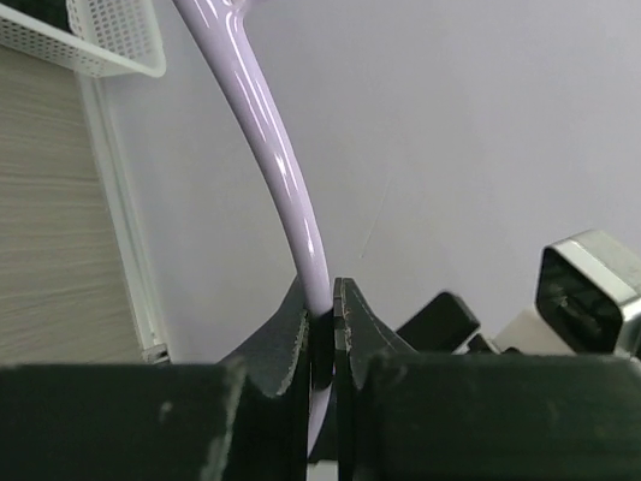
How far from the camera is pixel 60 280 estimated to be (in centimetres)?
57.3

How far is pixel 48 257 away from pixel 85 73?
0.984 ft

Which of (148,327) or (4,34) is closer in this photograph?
(4,34)

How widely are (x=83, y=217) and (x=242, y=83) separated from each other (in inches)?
24.23

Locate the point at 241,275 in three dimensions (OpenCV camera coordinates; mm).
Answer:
(-118, 53, 712)

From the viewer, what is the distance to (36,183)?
580 mm

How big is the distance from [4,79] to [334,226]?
0.448 m

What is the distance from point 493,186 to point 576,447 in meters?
0.576

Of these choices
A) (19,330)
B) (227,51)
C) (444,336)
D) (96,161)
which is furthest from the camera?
(96,161)

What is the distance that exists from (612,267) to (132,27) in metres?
0.770

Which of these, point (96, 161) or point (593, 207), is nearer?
point (593, 207)

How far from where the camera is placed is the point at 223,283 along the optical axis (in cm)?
72.4

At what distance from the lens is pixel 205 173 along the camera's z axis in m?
0.732

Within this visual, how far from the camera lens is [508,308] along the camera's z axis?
0.560m

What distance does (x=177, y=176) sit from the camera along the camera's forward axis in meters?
0.751

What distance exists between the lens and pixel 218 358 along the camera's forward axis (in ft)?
2.404

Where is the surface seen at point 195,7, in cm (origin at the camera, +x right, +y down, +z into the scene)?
(-2.2, -4.2, 8.4)

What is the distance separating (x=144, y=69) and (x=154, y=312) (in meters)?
0.360

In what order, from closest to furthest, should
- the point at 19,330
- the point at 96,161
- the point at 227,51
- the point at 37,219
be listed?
the point at 227,51 < the point at 19,330 < the point at 37,219 < the point at 96,161

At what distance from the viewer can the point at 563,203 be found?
0.535 metres

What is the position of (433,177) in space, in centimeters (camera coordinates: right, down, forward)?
(14.4, -8.1, 59.6)

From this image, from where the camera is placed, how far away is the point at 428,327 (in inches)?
12.12

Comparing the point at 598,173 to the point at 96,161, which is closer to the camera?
the point at 598,173
